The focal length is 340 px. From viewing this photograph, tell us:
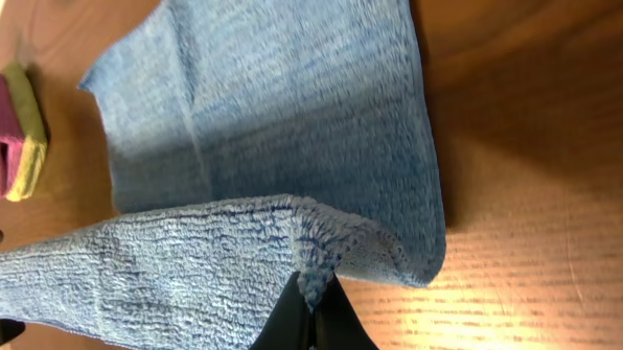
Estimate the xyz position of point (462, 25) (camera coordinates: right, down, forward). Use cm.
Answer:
(5.5, -5.5, 12.4)

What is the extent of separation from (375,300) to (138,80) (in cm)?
23.4

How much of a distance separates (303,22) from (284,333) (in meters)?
0.14

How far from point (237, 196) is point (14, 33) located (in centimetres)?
48.2

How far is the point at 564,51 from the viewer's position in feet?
0.35

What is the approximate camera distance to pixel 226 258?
0.485 feet

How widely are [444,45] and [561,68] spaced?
3.9 centimetres

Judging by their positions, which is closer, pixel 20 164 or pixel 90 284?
pixel 90 284

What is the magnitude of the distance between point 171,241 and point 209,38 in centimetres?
12.4

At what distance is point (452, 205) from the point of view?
0.14 m

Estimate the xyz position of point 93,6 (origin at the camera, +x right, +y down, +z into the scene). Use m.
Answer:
(-0.196, -0.151, 0.298)

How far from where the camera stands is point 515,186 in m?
0.12

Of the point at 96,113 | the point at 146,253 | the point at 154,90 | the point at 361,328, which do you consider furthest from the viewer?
the point at 96,113

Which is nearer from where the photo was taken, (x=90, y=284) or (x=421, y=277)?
(x=421, y=277)

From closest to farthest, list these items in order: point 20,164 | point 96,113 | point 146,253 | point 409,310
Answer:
point 409,310
point 146,253
point 96,113
point 20,164

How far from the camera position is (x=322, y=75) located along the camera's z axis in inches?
6.34

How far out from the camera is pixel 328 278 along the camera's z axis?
0.268ft

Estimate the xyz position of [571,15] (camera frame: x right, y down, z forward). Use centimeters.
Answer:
(8.1, -5.0, 10.5)

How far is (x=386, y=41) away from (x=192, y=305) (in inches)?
5.94

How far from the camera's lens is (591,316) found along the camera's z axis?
11.2 cm

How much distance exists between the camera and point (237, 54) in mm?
194

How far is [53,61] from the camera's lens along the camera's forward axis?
1.233 feet

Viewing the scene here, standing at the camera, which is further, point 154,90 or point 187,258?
point 154,90
